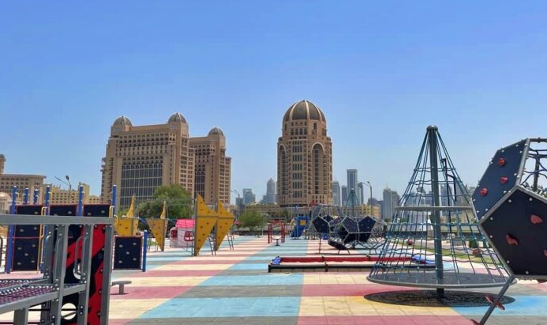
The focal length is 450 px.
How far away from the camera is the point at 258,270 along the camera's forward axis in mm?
21233

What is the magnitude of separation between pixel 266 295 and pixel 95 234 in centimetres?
629

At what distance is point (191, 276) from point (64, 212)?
9140 millimetres

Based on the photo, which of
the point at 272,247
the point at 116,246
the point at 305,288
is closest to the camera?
the point at 305,288

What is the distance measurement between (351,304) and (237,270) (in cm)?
995

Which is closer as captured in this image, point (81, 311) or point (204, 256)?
point (81, 311)

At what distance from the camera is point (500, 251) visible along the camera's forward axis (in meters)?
6.27

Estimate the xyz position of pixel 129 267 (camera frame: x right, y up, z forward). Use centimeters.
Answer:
(-564, -415, 1775)

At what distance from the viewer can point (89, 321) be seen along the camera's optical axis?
8.81m

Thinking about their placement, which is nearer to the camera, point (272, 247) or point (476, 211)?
point (476, 211)

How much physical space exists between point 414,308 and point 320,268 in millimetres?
9153

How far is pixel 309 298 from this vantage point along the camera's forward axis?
12.9 metres

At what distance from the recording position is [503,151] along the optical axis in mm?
6980

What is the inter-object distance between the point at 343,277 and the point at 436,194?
6.43 metres

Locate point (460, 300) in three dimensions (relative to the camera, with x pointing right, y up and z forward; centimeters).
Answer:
(537, -397, 1224)

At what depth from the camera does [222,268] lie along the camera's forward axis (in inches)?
880

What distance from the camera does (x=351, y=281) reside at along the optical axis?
1667 centimetres

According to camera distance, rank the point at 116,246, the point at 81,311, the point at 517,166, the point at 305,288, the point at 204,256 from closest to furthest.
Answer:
the point at 517,166, the point at 81,311, the point at 305,288, the point at 116,246, the point at 204,256

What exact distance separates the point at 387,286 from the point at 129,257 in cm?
1018

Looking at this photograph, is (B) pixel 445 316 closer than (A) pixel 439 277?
Yes

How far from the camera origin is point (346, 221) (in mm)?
32584

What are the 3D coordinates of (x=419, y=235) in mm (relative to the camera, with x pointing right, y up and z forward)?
(5597, -2793, 16581)

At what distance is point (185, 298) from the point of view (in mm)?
13433
